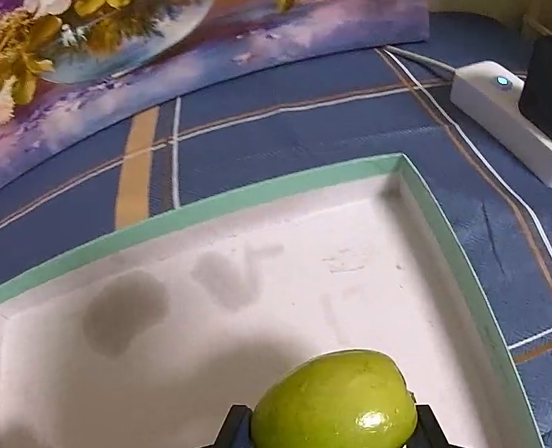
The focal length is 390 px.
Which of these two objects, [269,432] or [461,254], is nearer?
[269,432]

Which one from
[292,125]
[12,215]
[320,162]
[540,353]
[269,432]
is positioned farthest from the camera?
[12,215]

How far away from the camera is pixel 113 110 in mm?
341

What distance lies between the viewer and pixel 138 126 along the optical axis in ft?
1.09

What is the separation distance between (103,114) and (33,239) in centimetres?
13.7

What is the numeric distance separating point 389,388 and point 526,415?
76mm

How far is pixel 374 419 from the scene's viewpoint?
8.5cm

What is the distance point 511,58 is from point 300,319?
352mm

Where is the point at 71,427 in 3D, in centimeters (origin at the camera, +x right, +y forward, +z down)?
(-12.0, 17.2, 10.4)

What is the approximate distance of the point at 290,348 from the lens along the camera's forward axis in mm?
176

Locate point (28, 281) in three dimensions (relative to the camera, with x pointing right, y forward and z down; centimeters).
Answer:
(-16.3, 21.3, 2.6)

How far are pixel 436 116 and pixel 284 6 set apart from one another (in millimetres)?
169

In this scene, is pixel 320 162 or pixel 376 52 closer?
pixel 320 162

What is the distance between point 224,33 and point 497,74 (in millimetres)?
230

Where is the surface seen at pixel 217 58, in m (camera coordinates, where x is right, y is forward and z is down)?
(-0.056, 0.333, -0.156)

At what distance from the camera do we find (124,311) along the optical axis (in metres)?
0.21

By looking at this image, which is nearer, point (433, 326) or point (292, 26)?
point (433, 326)

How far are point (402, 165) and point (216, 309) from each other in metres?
0.13

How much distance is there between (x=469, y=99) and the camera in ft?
0.85

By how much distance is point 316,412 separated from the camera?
8.7 centimetres

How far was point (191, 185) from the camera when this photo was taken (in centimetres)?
25.3

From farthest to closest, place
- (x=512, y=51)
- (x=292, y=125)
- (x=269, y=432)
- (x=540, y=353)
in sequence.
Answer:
(x=512, y=51) → (x=292, y=125) → (x=540, y=353) → (x=269, y=432)

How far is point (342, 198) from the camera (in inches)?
8.57
